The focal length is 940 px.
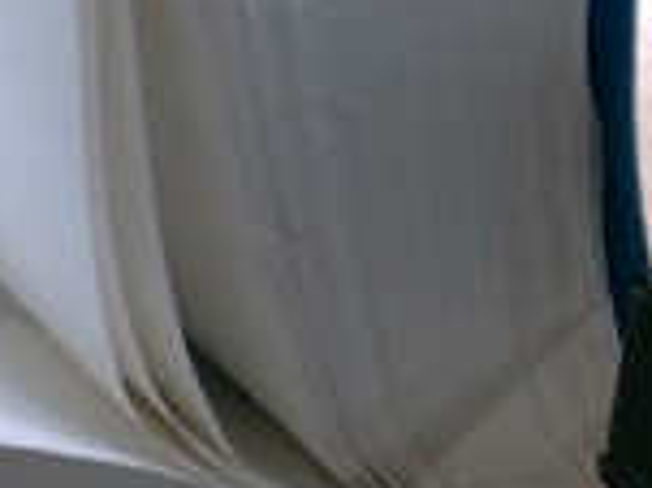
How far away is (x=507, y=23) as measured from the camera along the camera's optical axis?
8.5 centimetres

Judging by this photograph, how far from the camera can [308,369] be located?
0.105 meters

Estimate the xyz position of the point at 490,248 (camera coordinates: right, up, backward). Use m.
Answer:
(0.016, -0.001, -0.103)

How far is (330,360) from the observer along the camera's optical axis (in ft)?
0.345

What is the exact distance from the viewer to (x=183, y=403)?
96 mm

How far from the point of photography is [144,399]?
0.310ft

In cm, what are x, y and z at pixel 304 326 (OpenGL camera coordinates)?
(-0.3, -0.9, -10.0)

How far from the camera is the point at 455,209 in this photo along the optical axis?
0.318 feet

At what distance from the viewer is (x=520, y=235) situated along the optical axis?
0.103 m

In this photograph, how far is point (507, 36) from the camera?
3.40 inches

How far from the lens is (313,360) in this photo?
0.104 m
